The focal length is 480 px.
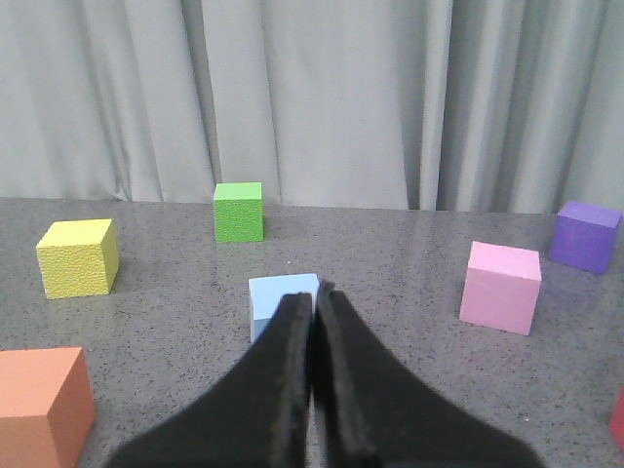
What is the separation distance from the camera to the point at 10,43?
664 millimetres

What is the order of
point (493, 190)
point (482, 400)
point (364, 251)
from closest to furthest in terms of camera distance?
point (482, 400) → point (364, 251) → point (493, 190)

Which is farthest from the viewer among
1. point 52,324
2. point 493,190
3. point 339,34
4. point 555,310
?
point 493,190

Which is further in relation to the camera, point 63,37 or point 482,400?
point 63,37

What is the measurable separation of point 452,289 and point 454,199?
0.856 ft

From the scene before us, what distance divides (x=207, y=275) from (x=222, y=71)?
28.6 centimetres

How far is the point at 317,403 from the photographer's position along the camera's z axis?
0.336 ft

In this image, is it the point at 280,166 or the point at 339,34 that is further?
the point at 280,166

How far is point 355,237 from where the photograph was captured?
63.7cm

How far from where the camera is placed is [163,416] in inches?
13.87

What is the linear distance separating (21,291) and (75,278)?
0.230 ft

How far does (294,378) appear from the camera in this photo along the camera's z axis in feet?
0.259

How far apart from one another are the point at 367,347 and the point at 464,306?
40.1 centimetres

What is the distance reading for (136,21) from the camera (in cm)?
63.6

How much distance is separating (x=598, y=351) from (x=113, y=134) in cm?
67.0

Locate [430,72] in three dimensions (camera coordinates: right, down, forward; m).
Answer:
(0.163, -0.193, 0.663)

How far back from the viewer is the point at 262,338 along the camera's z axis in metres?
0.093

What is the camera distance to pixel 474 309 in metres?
0.456

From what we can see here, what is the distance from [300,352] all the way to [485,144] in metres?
0.684

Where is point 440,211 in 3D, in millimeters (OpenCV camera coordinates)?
(203, -2, 762)

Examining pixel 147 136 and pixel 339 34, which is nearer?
pixel 339 34

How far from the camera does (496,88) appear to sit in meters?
0.682

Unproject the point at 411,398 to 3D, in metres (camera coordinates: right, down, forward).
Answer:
(0.014, 0.027, 0.070)
